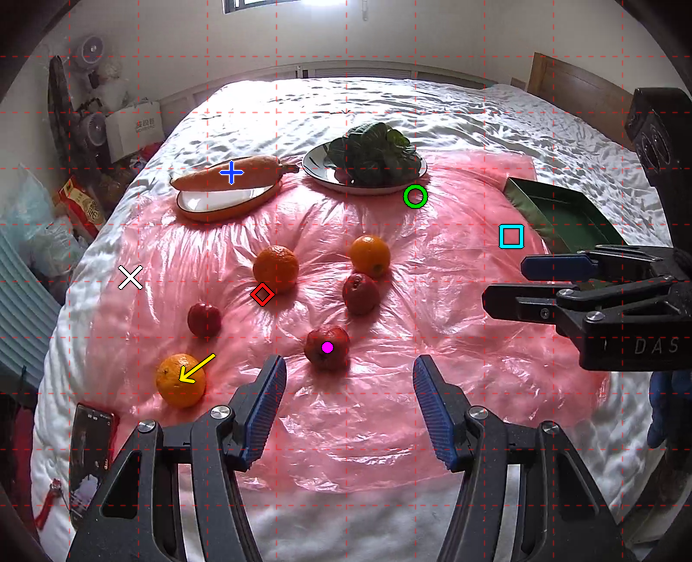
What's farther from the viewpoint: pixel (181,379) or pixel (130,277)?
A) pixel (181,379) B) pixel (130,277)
B
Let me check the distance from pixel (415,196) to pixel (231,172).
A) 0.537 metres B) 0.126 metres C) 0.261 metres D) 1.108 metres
C
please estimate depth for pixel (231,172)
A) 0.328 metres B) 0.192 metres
A
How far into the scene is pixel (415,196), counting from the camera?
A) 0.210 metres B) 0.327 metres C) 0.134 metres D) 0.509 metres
B
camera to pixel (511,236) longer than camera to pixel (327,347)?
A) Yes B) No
A
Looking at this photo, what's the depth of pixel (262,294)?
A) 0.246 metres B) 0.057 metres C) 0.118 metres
A
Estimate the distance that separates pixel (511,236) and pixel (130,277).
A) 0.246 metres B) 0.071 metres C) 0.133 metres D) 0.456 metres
D
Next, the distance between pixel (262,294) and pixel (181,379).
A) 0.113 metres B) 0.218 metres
A
